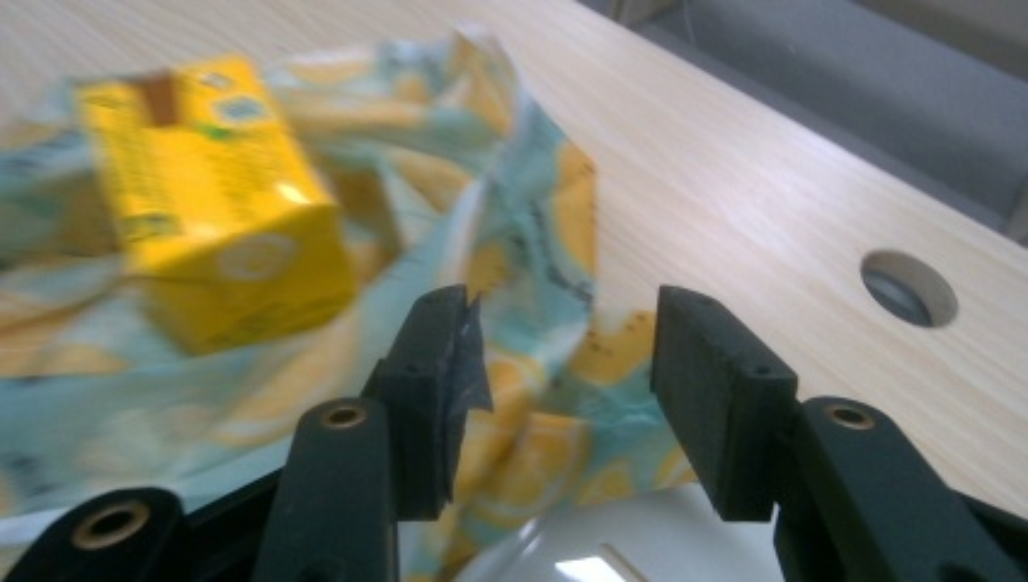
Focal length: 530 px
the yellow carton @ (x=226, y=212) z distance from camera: 0.11 m
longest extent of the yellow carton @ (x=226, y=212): 0.07 m
